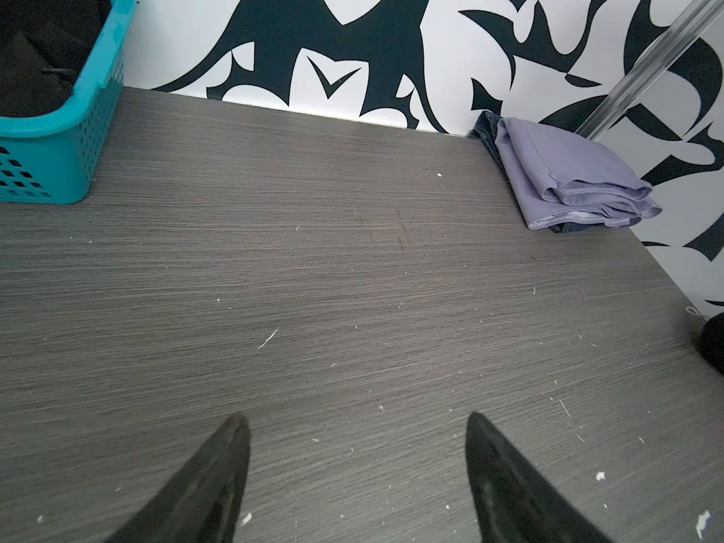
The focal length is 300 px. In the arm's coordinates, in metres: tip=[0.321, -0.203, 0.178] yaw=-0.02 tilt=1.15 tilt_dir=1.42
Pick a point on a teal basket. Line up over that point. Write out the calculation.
Teal basket: pixel (23, 170)
Spot straight below the gripper: (282, 483)
Offset right in the image ≈ -0.227 m
Offset up in the image ≈ 0.178 m
Image right, in the arm's axes = (cos(yaw), sin(yaw)) = (cos(-0.02), sin(-0.02)) = (1.000, -0.020)
Image up, in the arm's axes = (-sin(yaw), cos(yaw)) = (0.020, 1.000)
Move = offset right × image right + offset up × image up = -0.227 × (1.000, -0.020) + 0.178 × (0.020, 1.000) = (-0.223, 0.183) m
Goal = tip + move = (0.321, -0.203) + (-0.223, 0.183) = (0.098, -0.020) m
Length of the move = √((-0.223)² + 0.183²) = 0.288 m
Lined up to begin with (within 0.02 m)? 0.288 ≥ 0.02, so no
